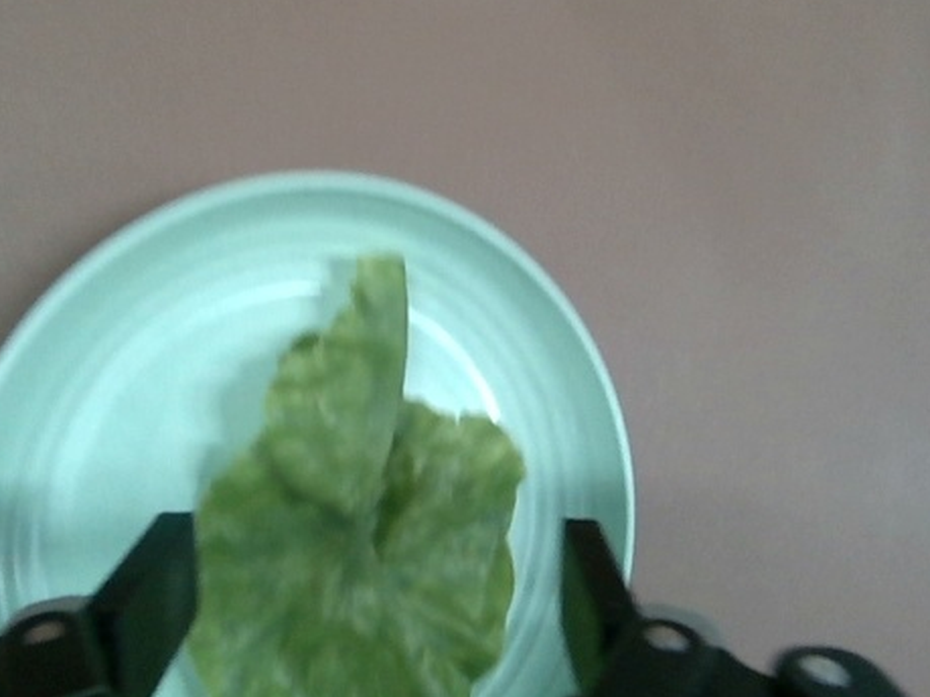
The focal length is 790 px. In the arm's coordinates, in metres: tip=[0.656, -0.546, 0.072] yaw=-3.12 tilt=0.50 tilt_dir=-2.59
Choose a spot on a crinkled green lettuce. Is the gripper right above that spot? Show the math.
Crinkled green lettuce: pixel (355, 576)
Spot straight below the gripper: (314, 535)
Offset right in the picture: about 0.010 m
Offset up in the picture: about -0.011 m
Picture right, in the arm's axes = (cos(yaw), sin(yaw)) = (cos(-3.12), sin(-3.12)) = (-1.000, -0.022)
Picture up, in the arm's axes = (-sin(yaw), cos(yaw)) = (0.022, -1.000)
Move = offset right * picture right + offset up * picture up = 0.010 * (-1.000, -0.022) + (-0.011) * (0.022, -1.000) = (-0.010, 0.011) m
New position = tip + move = (0.656, -0.546) + (-0.010, 0.011) = (0.646, -0.535) m
Distance to move = sqrt((-0.010)^2 + 0.011^2) = 0.015 m
Lined up (within 0.02 m)? 0.015 < 0.02, so yes
